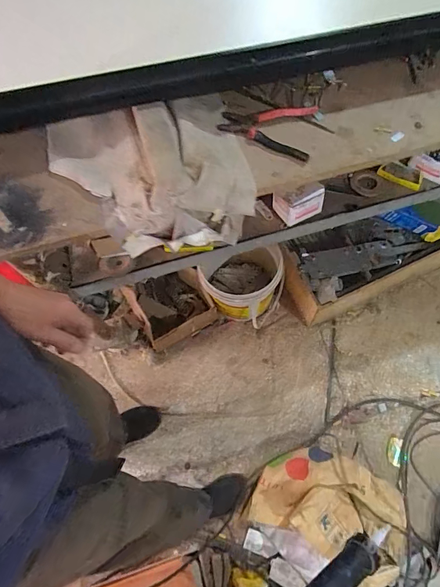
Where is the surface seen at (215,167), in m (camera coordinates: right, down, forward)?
(-0.008, -0.220, 0.654)

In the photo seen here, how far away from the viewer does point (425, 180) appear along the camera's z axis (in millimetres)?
1082

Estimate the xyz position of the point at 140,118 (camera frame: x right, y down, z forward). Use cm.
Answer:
(-14.1, -31.5, 68.0)

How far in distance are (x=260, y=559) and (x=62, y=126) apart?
1.262m

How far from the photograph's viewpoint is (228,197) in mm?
655

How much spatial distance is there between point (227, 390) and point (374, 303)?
67.5 cm

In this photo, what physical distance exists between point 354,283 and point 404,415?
49.7cm

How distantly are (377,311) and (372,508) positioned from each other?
695mm

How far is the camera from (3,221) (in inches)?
26.76

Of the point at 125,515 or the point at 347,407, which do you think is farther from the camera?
the point at 347,407

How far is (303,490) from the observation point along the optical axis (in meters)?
1.171

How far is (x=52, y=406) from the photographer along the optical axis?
45.1cm

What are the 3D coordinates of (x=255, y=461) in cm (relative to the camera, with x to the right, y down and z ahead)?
(12.1, 56.5, 127.8)

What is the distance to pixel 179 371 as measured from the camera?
142.1 cm

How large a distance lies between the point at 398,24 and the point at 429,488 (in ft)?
4.276

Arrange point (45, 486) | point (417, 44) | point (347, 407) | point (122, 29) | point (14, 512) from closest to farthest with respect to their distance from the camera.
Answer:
point (14, 512), point (45, 486), point (417, 44), point (347, 407), point (122, 29)

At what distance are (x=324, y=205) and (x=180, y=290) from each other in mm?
655

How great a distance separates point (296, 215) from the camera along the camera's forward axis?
1.017m

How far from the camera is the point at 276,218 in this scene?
105.5cm

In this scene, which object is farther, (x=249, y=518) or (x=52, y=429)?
(x=249, y=518)

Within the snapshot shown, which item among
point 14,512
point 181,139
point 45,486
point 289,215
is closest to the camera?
point 14,512

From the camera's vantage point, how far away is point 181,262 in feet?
3.386

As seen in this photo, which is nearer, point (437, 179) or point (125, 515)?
point (125, 515)
